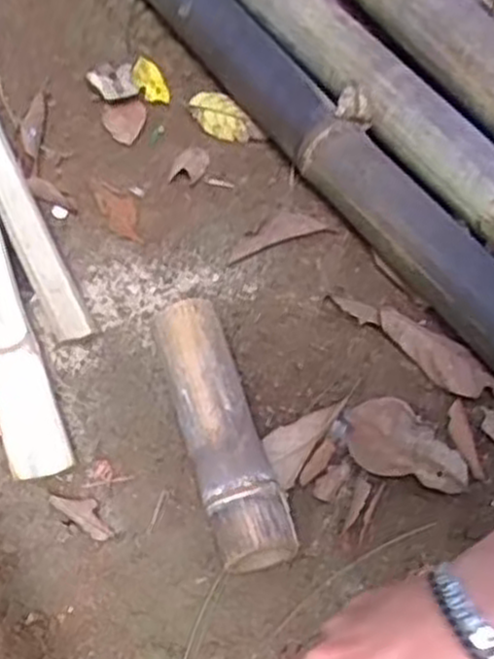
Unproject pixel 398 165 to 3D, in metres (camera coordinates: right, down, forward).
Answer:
(0.146, -0.151, 0.829)

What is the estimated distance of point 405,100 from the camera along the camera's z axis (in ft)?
2.725

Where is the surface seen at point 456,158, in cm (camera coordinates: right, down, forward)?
(19.4, -15.0, 79.6)

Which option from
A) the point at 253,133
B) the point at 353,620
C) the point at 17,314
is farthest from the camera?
the point at 253,133

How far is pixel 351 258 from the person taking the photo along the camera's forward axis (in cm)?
82.9

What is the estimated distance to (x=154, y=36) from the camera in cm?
99.8

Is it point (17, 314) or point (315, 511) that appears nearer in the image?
point (315, 511)

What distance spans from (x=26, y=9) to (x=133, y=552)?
27.97 inches

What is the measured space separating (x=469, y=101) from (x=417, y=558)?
1.492 feet

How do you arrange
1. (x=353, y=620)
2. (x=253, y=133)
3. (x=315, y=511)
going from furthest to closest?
(x=253, y=133), (x=315, y=511), (x=353, y=620)

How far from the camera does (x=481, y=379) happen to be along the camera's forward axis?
73.8 cm

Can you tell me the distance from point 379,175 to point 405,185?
2.6 centimetres

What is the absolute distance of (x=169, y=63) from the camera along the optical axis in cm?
98.4

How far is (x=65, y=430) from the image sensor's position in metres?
0.714

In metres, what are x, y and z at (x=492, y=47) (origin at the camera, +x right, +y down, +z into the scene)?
(0.236, -0.263, 0.855)

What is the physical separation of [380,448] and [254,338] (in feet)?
0.550

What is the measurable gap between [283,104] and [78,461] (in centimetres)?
41.4

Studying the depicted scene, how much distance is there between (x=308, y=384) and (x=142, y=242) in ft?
0.780

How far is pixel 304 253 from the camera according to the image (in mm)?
835

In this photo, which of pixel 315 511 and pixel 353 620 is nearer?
pixel 353 620

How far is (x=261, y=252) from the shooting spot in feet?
2.736

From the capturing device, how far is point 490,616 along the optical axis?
0.331 meters

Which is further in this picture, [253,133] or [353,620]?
[253,133]
